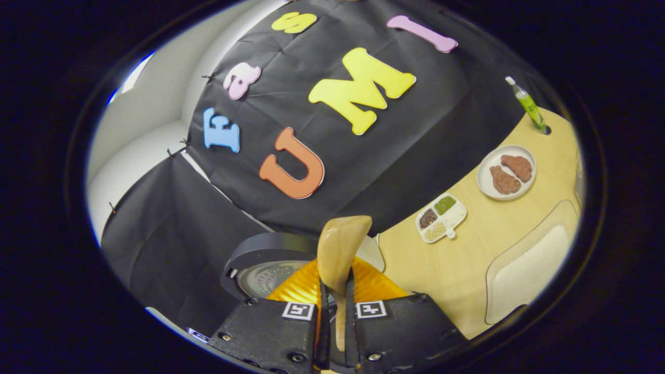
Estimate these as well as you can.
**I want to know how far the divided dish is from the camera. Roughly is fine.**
18 inches, roughly.

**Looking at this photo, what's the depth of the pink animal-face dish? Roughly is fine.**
This photo doesn't show any pink animal-face dish.

